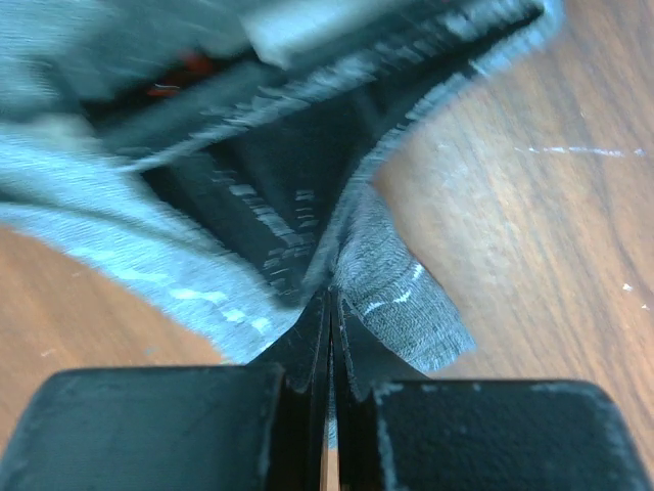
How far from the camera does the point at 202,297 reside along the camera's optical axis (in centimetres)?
15.5

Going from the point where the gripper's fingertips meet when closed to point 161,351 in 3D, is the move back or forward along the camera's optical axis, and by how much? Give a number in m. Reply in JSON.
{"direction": "forward", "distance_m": 0.038}

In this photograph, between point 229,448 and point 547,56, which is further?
point 547,56

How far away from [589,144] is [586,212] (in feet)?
0.082

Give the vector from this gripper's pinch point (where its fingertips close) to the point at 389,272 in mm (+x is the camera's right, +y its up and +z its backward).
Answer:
(22, 10, -3)

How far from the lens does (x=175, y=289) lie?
155mm

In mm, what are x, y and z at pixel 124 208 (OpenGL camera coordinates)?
(-73, 15, -139)

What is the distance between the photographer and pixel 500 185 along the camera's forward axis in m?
0.152

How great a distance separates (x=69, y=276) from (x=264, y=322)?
9.7 centimetres

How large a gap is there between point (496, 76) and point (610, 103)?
0.041 meters

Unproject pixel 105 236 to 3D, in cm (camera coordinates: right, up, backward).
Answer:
(-8.3, 0.6, -14.5)

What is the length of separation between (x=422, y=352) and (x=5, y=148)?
167 millimetres

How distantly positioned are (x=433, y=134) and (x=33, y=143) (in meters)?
0.139

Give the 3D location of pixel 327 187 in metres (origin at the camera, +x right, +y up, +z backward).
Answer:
(-0.002, 0.019, -0.120)

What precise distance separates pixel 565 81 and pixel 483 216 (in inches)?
2.12

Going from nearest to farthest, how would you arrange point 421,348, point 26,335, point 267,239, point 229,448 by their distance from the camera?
point 229,448
point 267,239
point 421,348
point 26,335

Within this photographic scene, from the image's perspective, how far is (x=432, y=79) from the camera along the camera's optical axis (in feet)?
0.276

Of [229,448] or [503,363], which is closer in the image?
[229,448]

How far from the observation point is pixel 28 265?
7.10 inches

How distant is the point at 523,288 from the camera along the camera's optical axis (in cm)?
16.2

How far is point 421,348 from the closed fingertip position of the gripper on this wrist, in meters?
0.044

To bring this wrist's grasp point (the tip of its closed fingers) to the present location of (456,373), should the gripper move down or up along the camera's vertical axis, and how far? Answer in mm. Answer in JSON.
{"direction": "down", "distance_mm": 36}

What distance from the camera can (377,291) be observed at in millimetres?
153

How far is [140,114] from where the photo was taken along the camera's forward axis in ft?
0.292

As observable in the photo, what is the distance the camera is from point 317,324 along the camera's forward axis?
0.108 meters

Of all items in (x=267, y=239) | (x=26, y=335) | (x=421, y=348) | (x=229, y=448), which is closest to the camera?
(x=229, y=448)

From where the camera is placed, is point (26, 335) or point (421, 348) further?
point (26, 335)
